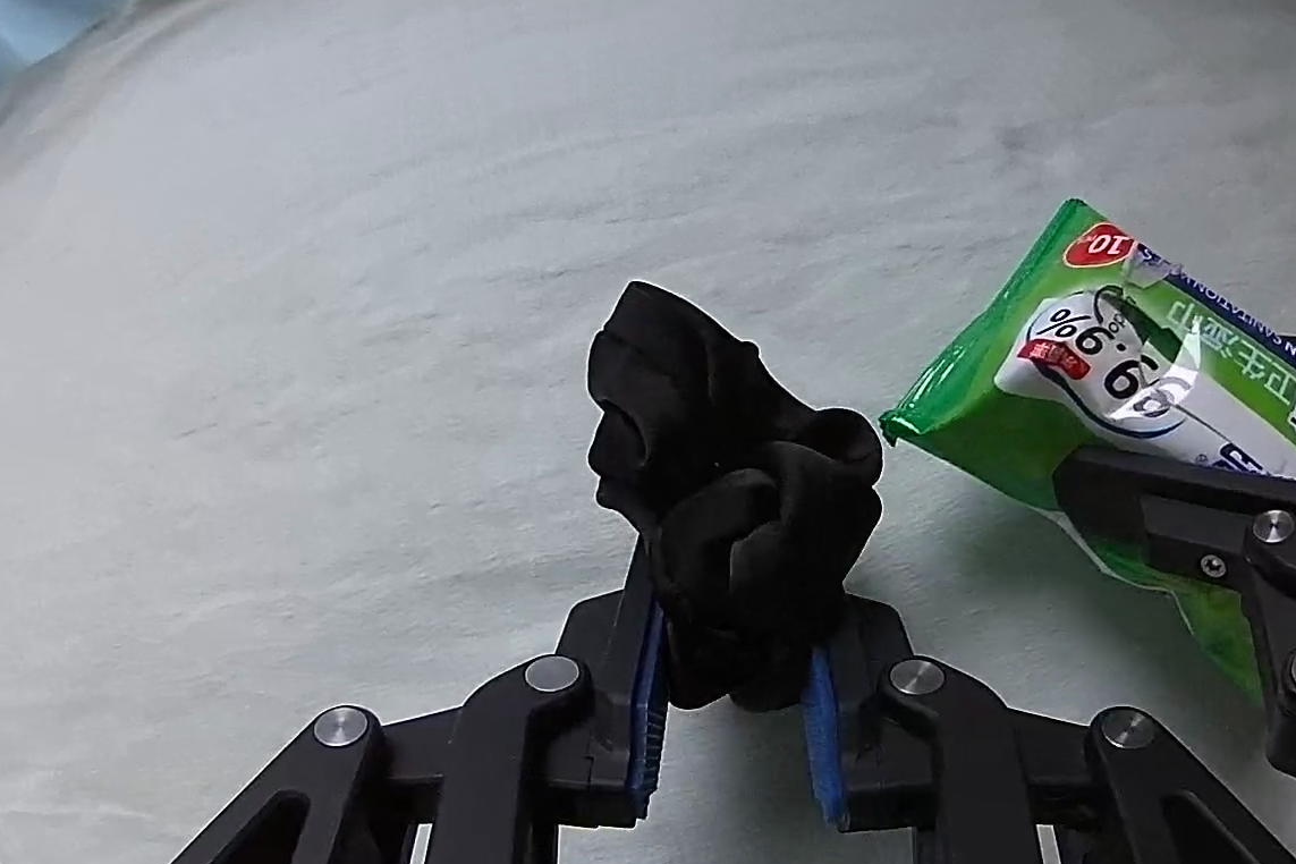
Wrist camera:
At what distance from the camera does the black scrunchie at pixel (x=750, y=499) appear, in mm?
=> 95mm
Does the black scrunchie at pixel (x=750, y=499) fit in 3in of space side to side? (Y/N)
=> Y
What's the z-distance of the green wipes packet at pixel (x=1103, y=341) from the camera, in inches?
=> 4.4in
